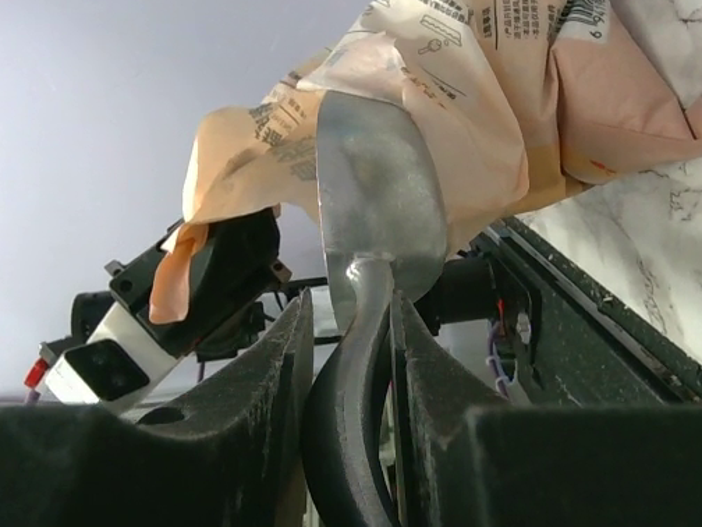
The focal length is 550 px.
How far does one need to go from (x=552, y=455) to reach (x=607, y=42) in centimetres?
24.5

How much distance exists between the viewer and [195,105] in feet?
2.433

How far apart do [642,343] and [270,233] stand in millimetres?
236

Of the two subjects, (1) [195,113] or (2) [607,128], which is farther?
(1) [195,113]

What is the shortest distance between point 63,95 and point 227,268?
54.4 cm

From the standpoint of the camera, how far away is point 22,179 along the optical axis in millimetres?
771

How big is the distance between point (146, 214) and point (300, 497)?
74.5 cm

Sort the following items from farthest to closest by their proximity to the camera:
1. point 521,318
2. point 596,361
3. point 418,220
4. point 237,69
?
point 237,69, point 521,318, point 596,361, point 418,220

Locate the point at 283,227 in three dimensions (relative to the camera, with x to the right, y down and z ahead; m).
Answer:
(-0.099, -0.053, 0.813)

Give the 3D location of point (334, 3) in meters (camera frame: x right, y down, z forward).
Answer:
(-0.021, -0.340, 0.700)

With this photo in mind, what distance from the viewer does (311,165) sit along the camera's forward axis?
0.249 metres

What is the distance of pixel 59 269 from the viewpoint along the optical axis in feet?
2.692

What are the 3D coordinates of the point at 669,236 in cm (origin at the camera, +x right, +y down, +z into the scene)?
(15.0, -1.3, 25.0)

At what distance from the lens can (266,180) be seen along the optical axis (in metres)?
0.255

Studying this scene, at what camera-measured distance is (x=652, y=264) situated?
0.879ft

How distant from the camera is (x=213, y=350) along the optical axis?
455 mm

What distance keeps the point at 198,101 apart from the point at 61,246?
0.969ft

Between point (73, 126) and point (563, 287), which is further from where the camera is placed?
point (73, 126)

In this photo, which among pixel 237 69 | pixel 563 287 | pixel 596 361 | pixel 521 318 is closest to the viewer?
pixel 596 361

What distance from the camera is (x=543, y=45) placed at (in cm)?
23.1

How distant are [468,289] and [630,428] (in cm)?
49.1

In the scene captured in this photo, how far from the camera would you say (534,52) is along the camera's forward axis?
23.1 cm
